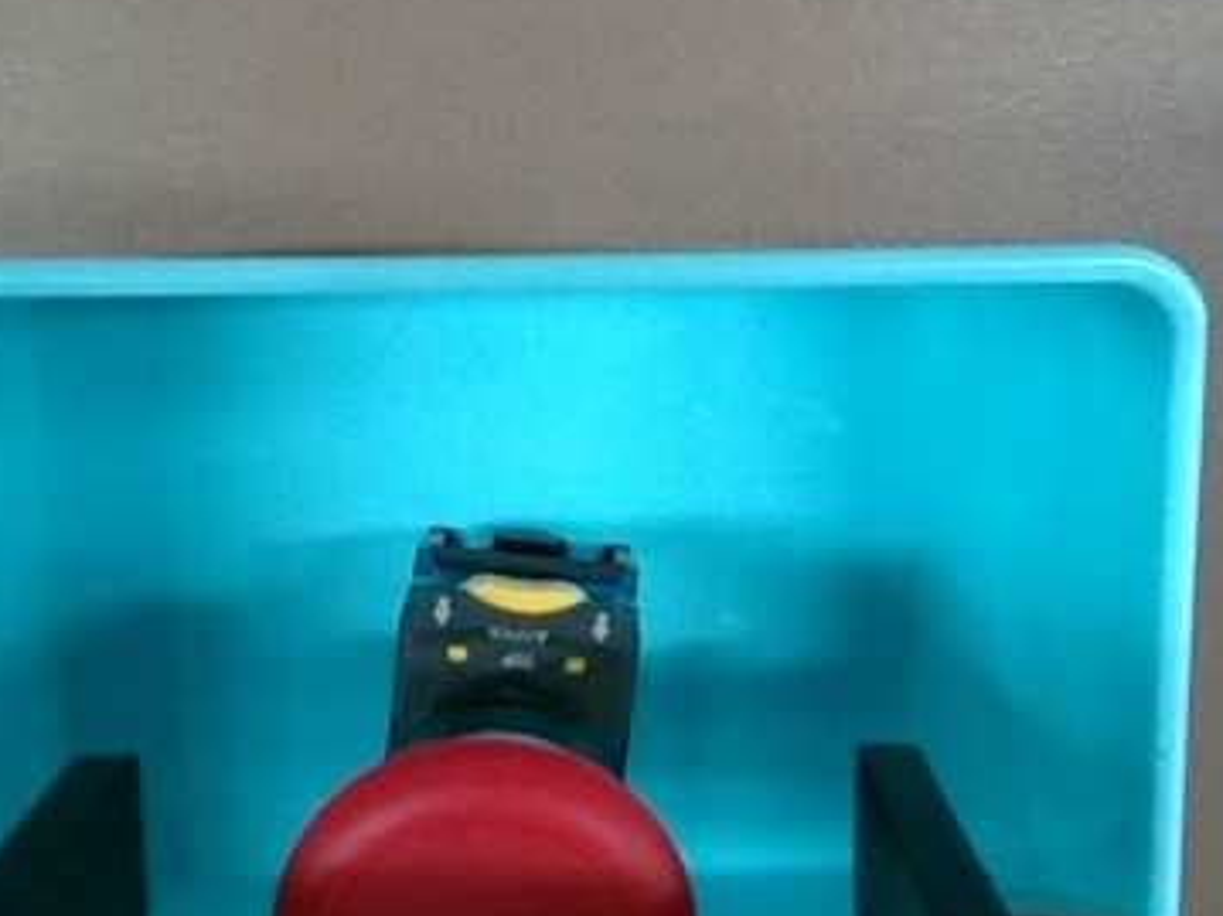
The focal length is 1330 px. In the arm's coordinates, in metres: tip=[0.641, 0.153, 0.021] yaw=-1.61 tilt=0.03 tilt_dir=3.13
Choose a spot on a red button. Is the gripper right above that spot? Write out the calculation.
Red button: pixel (488, 914)
Going straight down, the gripper lands at: (503, 789)
Offset right in the picture ≈ 0.001 m
Offset up in the picture ≈ 0.015 m (as if seen from straight overhead; perspective puts the point's pixel below the landing spot)
Picture right, in the arm's axes = (cos(yaw), sin(yaw)) = (cos(-1.61), sin(-1.61)) = (-0.039, -0.999)
Picture up, in the arm's axes = (-sin(yaw), cos(yaw)) = (0.999, -0.039)
Move = offset right * picture right + offset up * picture up = 0.001 * (-0.039, -0.999) + 0.015 * (0.999, -0.039) = (0.015, -0.002) m
Target = tip + move = (0.641, 0.153) + (0.015, -0.002) = (0.656, 0.151) m
Distance to move = sqrt(0.015^2 + (-0.002)^2) = 0.015 m
Lined up (within 0.02 m)? 0.015 < 0.02, so yes
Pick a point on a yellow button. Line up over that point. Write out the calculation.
Yellow button: pixel (519, 597)
Going straight down, the gripper lands at: (503, 789)
Offset right in the picture ≈ 0.003 m
Offset up in the picture ≈ 0.029 m
Picture right, in the arm's axes = (cos(yaw), sin(yaw)) = (cos(-1.61), sin(-1.61)) = (-0.039, -0.999)
Picture up, in the arm's axes = (-sin(yaw), cos(yaw)) = (0.999, -0.039)
Move = offset right * picture right + offset up * picture up = 0.003 * (-0.039, -0.999) + 0.029 * (0.999, -0.039) = (0.029, -0.004) m
Target = tip + move = (0.641, 0.153) + (0.029, -0.004) = (0.670, 0.149) m
Distance to move = sqrt(0.029^2 + (-0.004)^2) = 0.029 m
Lined up before moving (within 0.02 m)? 0.029 >= 0.02, so no
